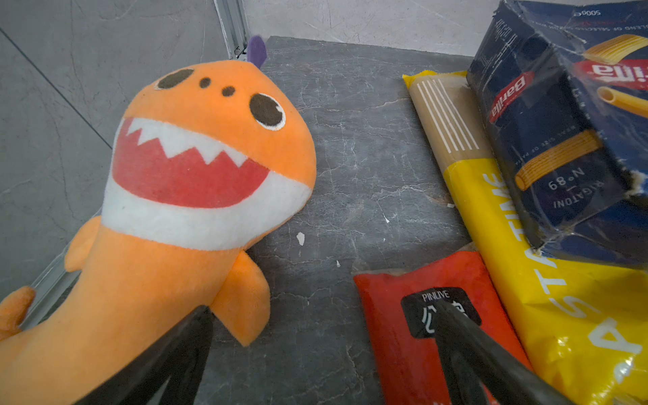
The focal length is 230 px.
Depth to the spot at (488,354), please.

6.9 centimeters.

Report the depth value at the spot at (535,335).

11.5 centimeters.

the depth at the spot at (456,262)?

14.2 centimeters.

Tell me how much more distant the spot at (173,41) is than the spot at (227,159).

19.2 centimeters.

Is the gap between the camera and the spot at (385,131) smaller than 35 centimeters? (yes/no)

Yes.

From the spot at (535,335), how far is the spot at (173,41)?

44.4 centimeters.

How much distance separates the camera from the spot at (370,237)?

17.8 centimeters.

What's the straight distance from the spot at (385,131) over to the spot at (370,237)?

12.2 centimeters.

